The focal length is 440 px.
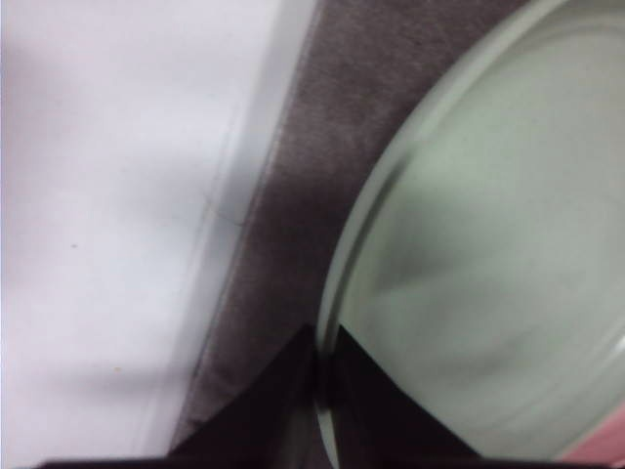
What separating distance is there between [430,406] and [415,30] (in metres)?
0.141

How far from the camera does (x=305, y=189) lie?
16.8 cm

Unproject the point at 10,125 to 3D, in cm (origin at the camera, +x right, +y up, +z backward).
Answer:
(-9.5, 3.3, -13.5)

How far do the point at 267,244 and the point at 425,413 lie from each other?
0.105 meters

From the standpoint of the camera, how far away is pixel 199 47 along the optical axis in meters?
0.143

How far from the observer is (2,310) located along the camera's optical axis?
0.152 meters

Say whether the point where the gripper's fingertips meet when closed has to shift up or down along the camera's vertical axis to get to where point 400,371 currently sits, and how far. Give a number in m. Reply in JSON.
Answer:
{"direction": "down", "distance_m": 0.019}

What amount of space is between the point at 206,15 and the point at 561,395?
0.203m

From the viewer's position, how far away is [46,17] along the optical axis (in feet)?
0.424

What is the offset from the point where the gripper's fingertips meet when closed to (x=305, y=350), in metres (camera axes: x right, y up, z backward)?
(-0.005, 0.002, 0.019)

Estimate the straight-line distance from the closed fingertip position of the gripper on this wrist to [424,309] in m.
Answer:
0.045

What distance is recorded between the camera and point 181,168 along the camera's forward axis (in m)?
0.153

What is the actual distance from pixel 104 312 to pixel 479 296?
136 mm

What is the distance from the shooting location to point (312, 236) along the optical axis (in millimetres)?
175

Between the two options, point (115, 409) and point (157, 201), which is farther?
point (115, 409)

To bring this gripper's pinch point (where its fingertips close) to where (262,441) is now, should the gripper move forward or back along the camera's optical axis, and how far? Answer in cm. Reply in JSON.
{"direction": "back", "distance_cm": 5.3}

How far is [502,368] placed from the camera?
0.177 metres

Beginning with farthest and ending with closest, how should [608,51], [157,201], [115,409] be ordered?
1. [115,409]
2. [157,201]
3. [608,51]

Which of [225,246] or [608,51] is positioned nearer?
[608,51]

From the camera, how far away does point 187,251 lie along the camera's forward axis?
0.163 metres

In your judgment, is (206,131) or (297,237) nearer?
(206,131)

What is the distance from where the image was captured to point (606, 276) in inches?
6.89

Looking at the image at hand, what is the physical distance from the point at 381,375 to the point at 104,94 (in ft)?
0.391

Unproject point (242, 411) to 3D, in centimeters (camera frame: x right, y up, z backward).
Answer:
(-1.4, -3.2, -7.8)

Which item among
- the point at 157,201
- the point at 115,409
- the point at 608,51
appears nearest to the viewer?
the point at 608,51

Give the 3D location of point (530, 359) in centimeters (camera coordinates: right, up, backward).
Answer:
(8.6, -5.2, -18.1)

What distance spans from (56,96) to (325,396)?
0.120 metres
